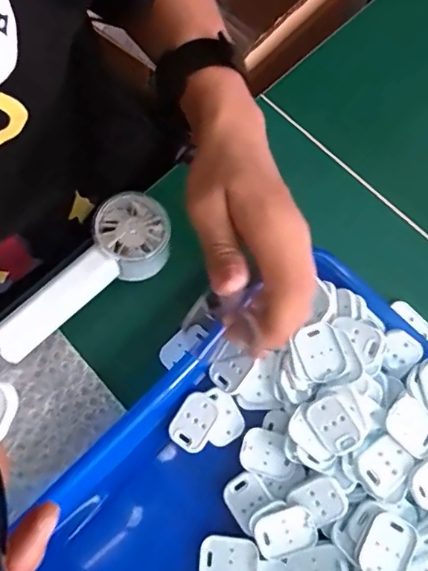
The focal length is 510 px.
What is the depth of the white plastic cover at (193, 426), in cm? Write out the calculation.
Opposite edges: (207, 394), (176, 444)
Physical size ≈ 4.3 cm
Size in the image = sqrt((207 - 176)^2 + (444 - 394)^2) = 59 px
Depth = focal length * physical size / size in the image = 510 * 4.3 / 59 = 37.2 cm
